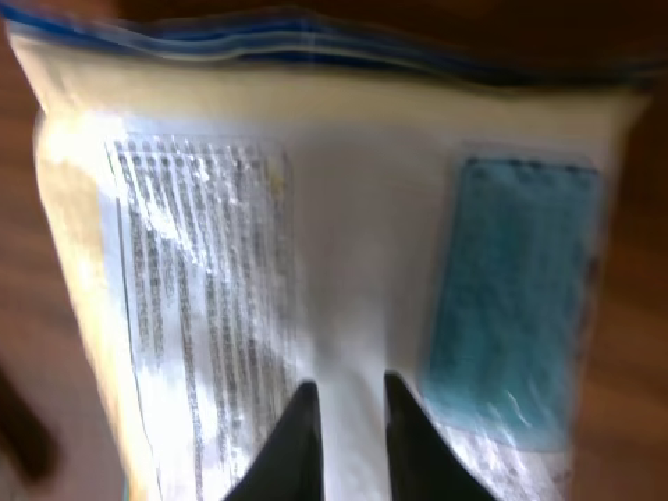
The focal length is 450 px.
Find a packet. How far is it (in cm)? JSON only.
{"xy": [330, 188], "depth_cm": 11.9}
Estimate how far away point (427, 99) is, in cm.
11.4
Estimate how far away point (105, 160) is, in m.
0.117
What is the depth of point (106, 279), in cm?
12.4
